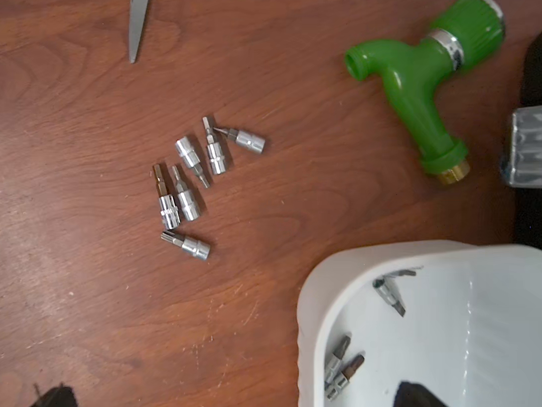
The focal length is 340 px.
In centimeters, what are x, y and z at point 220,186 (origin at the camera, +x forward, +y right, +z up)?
(22.0, -3.5, 1.0)

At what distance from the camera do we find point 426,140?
0.229 metres

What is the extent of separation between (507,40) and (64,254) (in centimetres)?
33.0

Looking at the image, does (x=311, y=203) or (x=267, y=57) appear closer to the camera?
(x=267, y=57)

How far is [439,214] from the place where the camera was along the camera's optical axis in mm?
262

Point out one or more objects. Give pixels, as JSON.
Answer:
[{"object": "white storage box", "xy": [309, 326]}]

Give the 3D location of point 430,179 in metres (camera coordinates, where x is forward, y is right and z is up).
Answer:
(0.256, 0.113, 0.016)

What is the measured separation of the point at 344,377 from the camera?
254 mm

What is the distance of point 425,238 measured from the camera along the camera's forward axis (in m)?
0.262

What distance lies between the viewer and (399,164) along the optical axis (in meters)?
0.249

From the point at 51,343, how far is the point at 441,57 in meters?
0.300

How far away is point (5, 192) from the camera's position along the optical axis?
18.7 cm

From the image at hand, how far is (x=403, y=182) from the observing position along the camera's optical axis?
0.825 feet

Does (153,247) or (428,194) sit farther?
(428,194)

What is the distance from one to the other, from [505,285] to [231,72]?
22.3 cm

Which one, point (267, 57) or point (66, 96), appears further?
point (267, 57)

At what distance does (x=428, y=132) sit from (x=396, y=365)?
0.166 meters

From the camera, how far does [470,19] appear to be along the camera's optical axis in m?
0.211
